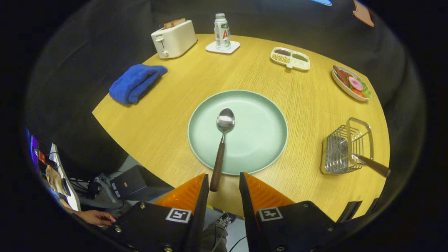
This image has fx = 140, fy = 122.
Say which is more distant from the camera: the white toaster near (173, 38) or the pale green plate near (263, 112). Looks like the white toaster.
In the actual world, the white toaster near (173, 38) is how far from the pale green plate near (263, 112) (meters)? My estimate is 0.471 m.
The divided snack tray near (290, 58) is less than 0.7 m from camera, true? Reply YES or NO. YES.
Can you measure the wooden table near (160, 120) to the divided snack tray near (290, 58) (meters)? ~0.507 m
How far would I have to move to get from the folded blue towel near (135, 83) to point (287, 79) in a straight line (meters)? They're about 0.459 m apart.
